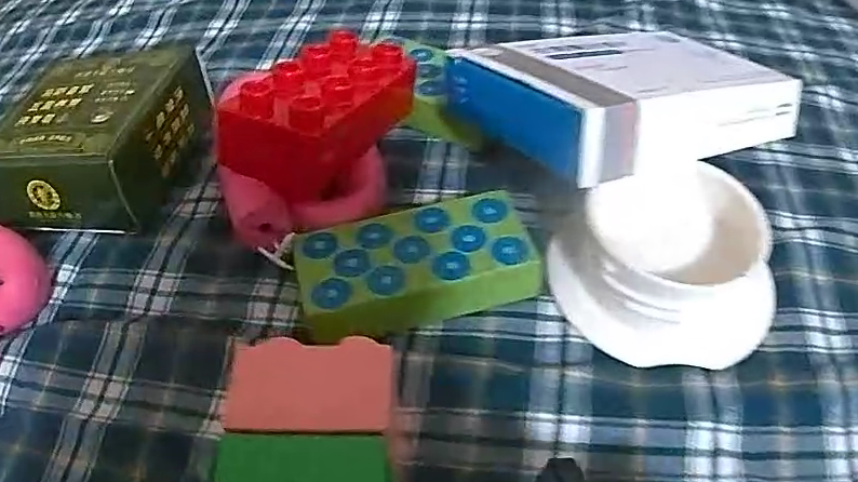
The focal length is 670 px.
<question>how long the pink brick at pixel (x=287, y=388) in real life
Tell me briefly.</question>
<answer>Somewhere around 3.3 cm.</answer>
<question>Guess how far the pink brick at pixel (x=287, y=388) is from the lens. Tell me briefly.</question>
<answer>Looks like 12.5 cm.</answer>
